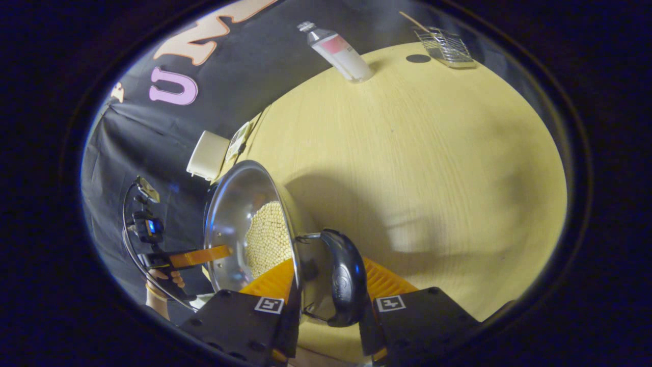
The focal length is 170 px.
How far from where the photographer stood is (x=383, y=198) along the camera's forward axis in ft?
0.574

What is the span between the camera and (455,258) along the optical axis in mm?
106

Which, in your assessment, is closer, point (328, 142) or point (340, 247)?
point (340, 247)

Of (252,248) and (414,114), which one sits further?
(252,248)

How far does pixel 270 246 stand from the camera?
8.76 inches

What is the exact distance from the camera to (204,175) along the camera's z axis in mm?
602

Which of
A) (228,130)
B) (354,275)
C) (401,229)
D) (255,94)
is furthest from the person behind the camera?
(228,130)

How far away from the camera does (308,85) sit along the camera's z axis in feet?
1.228

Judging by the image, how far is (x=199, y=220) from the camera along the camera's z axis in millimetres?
864

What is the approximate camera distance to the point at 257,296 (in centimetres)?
6.4

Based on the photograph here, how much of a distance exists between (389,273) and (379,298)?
0.037 m

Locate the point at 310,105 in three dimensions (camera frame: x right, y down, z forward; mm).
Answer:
(-36, -211, 328)

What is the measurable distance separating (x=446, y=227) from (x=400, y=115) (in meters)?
0.166

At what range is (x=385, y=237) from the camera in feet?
0.525

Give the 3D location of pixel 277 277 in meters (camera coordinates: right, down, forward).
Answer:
(-0.035, 0.073, 0.098)

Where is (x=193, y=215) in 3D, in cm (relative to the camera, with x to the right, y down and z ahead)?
(-91.8, 22.1, 83.6)

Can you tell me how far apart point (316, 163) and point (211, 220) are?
232mm

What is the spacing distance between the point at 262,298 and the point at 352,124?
0.258 metres

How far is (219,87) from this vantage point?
36.7cm

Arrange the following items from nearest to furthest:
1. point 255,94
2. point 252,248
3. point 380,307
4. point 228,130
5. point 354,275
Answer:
point 380,307, point 354,275, point 252,248, point 255,94, point 228,130

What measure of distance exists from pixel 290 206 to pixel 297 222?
0.017m

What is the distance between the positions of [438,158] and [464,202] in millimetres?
60

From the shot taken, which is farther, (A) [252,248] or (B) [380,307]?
(A) [252,248]
